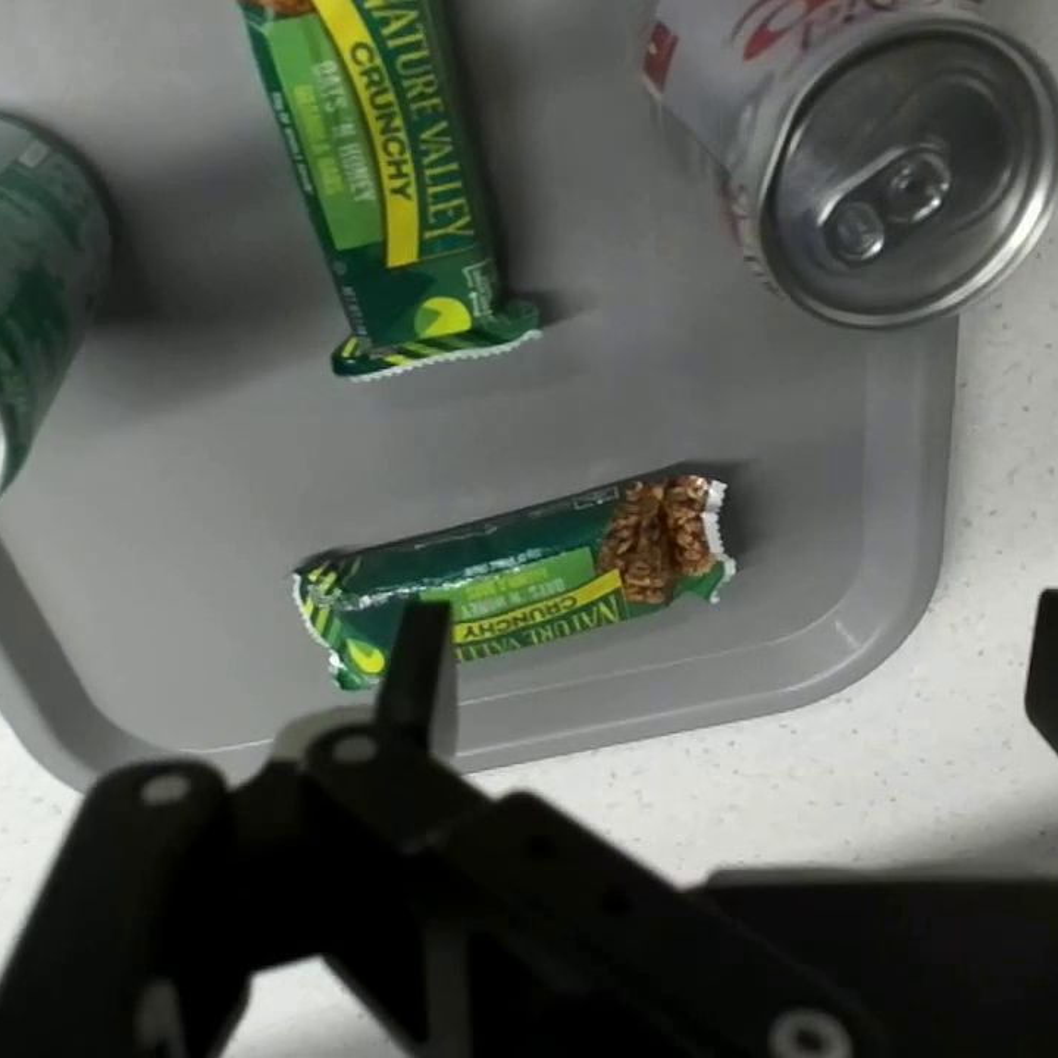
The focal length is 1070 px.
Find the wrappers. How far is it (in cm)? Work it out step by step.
Pixel: (393, 163)
Opposite edges: (303, 193), (476, 148)
Size in the image = √((476 - 303)² + (193 - 148)²) = 179 px
Actual size ≈ 4.2 cm
Depth = focal length × actual size / size in the image = 1070 × 4.2 / 179 = 25.1 cm
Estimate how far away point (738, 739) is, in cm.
41.2
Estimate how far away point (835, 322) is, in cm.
19.4
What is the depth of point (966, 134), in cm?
17.8
